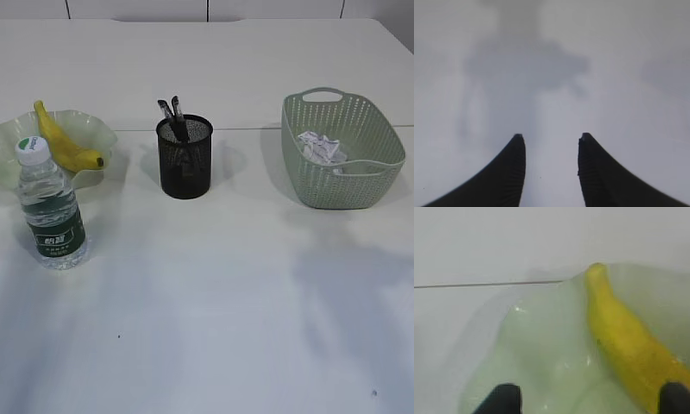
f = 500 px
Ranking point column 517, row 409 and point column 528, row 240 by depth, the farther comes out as point column 528, row 240.
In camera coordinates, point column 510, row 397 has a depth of 110 mm.
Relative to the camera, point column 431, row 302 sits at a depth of 412 mm.
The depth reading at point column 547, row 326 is 380 mm.
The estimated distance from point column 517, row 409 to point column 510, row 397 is 4 mm.
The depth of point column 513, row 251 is 434 mm.
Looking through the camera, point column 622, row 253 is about 433 mm away.
